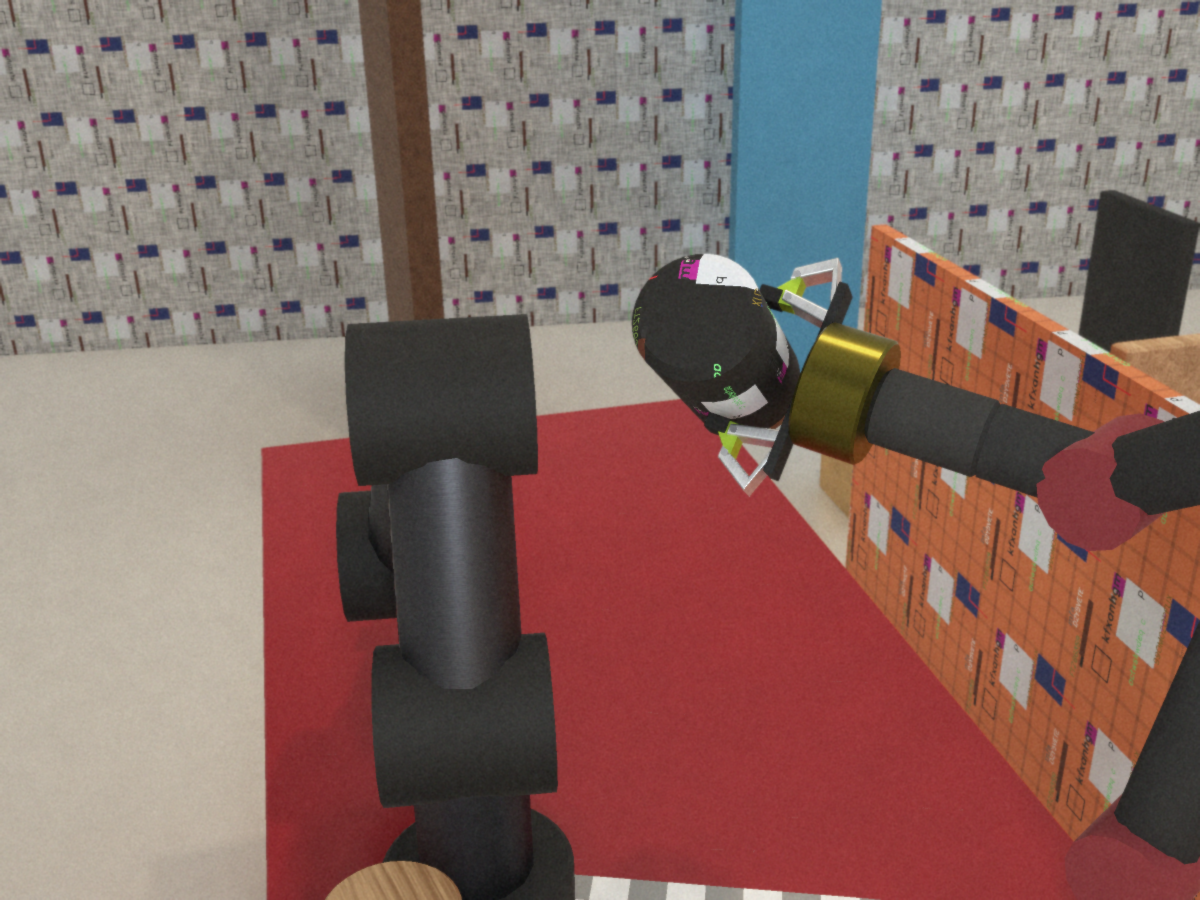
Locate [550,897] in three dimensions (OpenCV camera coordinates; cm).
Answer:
(-3.2, 28.9, 80.7)

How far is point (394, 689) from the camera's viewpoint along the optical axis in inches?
29.26

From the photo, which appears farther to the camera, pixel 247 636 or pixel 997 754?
pixel 247 636

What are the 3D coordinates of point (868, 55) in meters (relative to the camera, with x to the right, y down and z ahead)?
(0.637, -0.936, 2.971)

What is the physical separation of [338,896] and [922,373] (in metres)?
1.046

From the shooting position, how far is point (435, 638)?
0.742 m

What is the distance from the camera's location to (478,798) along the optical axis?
0.767 m

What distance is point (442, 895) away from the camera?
2.244ft

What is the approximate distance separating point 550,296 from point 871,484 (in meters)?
2.092

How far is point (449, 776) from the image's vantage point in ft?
2.437

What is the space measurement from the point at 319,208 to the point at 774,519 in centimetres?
247.2

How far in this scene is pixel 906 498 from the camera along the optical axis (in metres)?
1.602

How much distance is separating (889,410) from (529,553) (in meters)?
0.622

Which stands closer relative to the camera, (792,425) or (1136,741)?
(792,425)

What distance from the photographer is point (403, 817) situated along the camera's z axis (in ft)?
3.044

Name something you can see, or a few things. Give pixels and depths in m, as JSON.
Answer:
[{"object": "jar", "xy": [716, 341], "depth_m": 0.699}]

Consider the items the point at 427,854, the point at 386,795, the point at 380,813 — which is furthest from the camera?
the point at 380,813

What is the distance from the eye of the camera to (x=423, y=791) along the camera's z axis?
74.9cm
